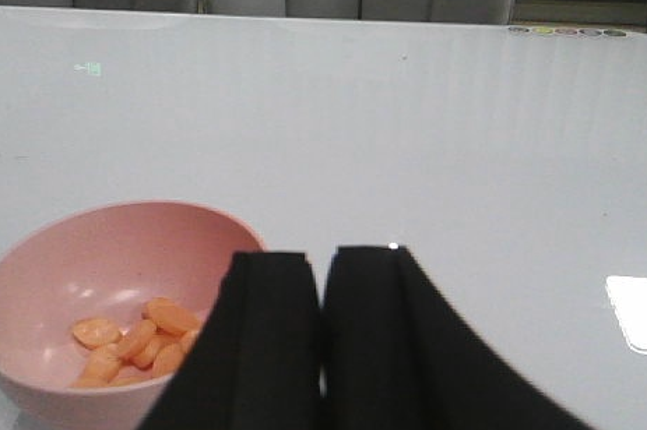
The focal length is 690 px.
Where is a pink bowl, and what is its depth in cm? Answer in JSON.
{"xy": [108, 258], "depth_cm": 37.6}
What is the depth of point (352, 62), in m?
0.744
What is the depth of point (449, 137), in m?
0.584
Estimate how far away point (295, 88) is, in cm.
67.5
